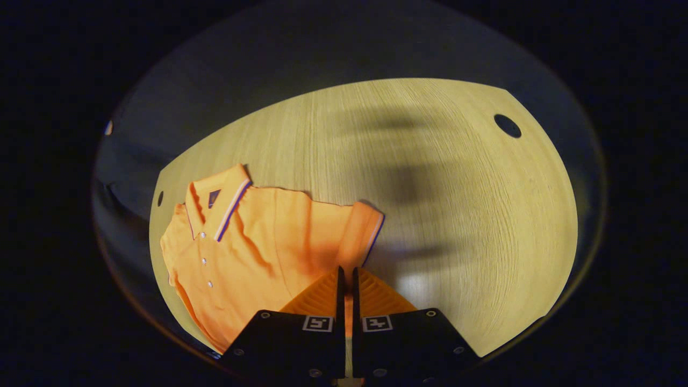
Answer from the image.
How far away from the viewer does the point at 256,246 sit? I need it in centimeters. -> Roughly 17.6cm
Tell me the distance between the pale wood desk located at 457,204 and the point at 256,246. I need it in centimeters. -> Roughly 22.5cm
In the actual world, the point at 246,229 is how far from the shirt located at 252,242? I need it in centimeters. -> Roughly 2.1cm
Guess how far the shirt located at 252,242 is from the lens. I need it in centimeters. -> Roughly 17.8cm
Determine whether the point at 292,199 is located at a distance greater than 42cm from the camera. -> No
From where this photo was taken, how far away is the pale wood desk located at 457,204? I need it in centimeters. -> Roughly 14.4cm
